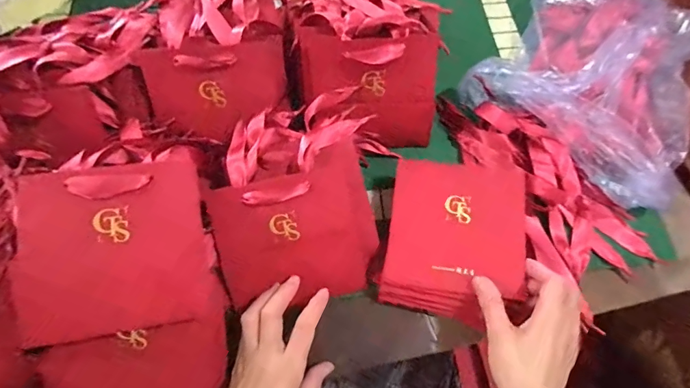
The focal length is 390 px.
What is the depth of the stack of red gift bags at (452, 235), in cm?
42.4
